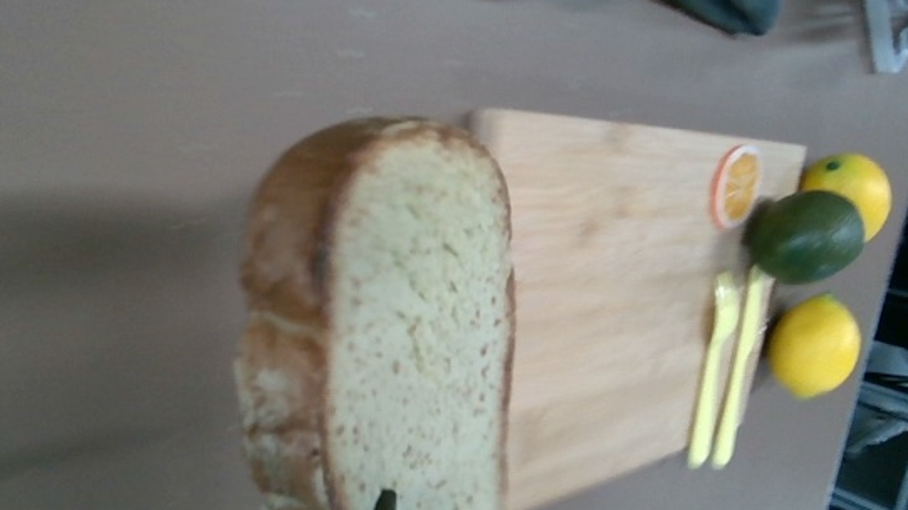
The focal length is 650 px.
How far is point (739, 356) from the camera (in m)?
0.51
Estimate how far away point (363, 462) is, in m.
0.14
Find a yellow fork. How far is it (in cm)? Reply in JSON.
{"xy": [727, 294], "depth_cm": 46.6}
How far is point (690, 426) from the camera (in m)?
0.50
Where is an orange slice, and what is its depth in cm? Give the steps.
Pixel: (737, 180)
Endpoints: (731, 226), (741, 147)
Apparent size = √((741 - 731)² + (226 - 147)²) = 80 px
True size ≈ 5.5 cm
Depth = focal length · true size / apparent size = 650 · 5.5 / 80 = 44.7 cm
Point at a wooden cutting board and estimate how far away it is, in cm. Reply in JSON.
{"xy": [618, 249], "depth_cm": 39.2}
